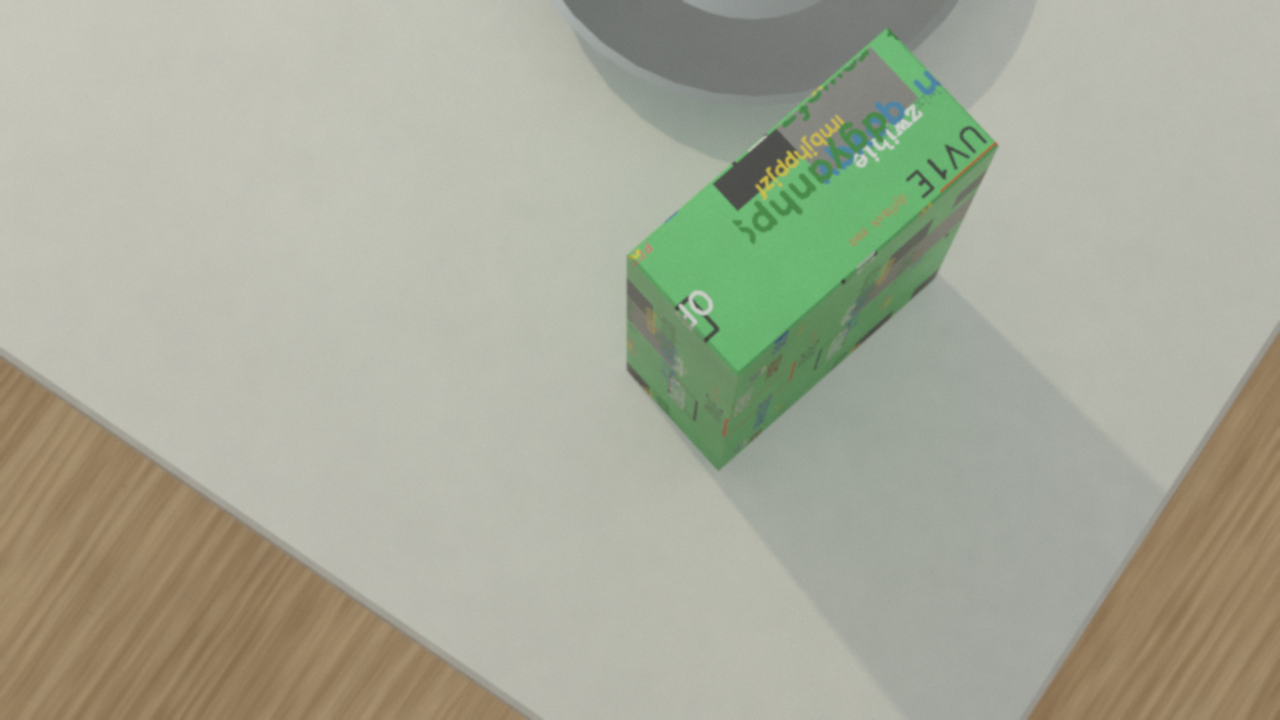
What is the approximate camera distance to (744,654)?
0.890m

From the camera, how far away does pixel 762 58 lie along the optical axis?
0.910 metres

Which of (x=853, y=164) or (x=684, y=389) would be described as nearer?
(x=853, y=164)

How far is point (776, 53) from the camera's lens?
91.2 cm

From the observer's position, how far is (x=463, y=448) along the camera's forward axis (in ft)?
2.956

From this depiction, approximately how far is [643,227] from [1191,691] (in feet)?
2.216

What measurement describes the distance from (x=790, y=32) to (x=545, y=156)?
8.4 centimetres

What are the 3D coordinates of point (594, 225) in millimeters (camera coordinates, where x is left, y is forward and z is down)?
(14, 914, -41)

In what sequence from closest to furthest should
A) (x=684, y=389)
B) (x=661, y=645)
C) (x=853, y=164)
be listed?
1. (x=853, y=164)
2. (x=684, y=389)
3. (x=661, y=645)

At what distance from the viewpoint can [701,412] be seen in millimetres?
838

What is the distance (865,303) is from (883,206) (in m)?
0.076

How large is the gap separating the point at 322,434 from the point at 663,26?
162 mm

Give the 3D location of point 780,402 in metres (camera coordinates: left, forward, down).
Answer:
(-0.041, 0.869, 0.012)

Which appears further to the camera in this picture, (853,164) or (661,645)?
(661,645)

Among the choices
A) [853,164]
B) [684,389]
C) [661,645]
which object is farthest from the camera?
[661,645]

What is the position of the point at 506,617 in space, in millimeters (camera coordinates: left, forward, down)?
(40, 892, 77)

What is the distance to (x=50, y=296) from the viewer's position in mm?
909

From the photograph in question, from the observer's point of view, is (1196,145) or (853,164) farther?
(1196,145)

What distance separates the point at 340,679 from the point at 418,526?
0.614 m

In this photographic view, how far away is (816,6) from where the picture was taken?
922 millimetres

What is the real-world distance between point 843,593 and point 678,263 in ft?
0.598

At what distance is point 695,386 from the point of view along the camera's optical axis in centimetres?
81.2

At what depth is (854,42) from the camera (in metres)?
0.909
